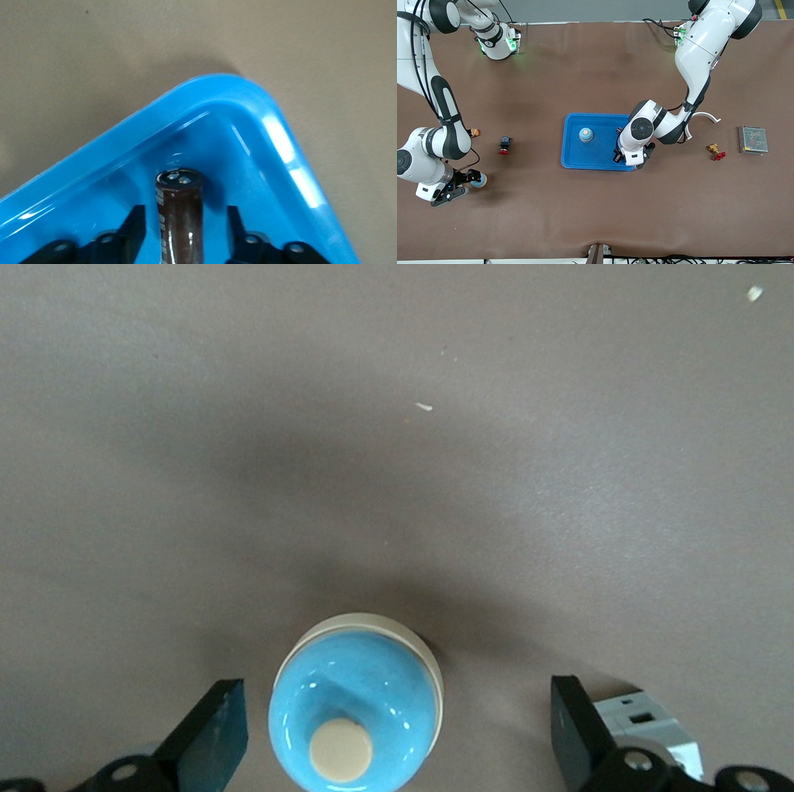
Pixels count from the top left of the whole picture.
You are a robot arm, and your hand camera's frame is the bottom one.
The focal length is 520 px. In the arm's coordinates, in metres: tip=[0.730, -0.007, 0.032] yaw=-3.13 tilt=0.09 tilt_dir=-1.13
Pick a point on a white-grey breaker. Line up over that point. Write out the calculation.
White-grey breaker: at (645, 731)
Going straight down, the gripper lands at: (400, 677)
Error right in the picture ≈ 0.080 m
Error up in the picture ≈ -0.017 m
Picture right, in the arm's axes = (cos(yaw), sin(yaw)) = (cos(-3.13), sin(-3.13)) = (-1.000, -0.012)
Picture up, in the arm's axes = (-sin(yaw), cos(yaw)) = (0.012, -1.000)
Move = error right * picture right + error up * picture up = 0.080 * (-1.000, -0.012) + (-0.017) * (0.012, -1.000) = (-0.080, 0.016) m
New position = tip + move = (0.730, -0.007) + (-0.080, 0.016) = (0.650, 0.009) m
Distance to move = sqrt((-0.080)^2 + 0.016^2) = 0.082 m
Already lined up (within 0.02 m)? 0.082 >= 0.02, so no
